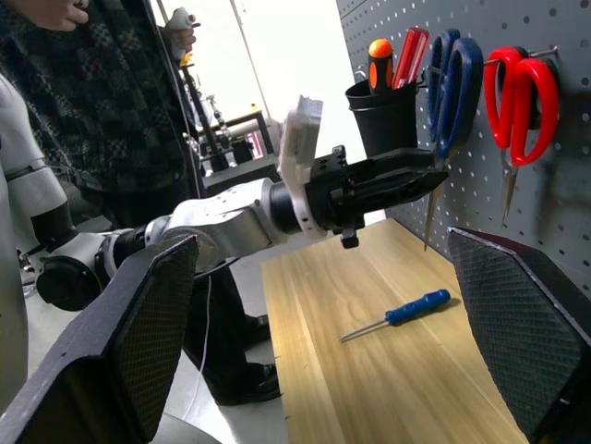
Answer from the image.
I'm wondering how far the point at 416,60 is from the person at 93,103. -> 73.2 centimeters
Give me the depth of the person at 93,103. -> 82.1 centimeters
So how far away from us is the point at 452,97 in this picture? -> 27.0 centimeters
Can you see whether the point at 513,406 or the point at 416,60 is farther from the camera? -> the point at 416,60
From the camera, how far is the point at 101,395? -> 5.8 centimeters
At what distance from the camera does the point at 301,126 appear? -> 26.8 centimeters
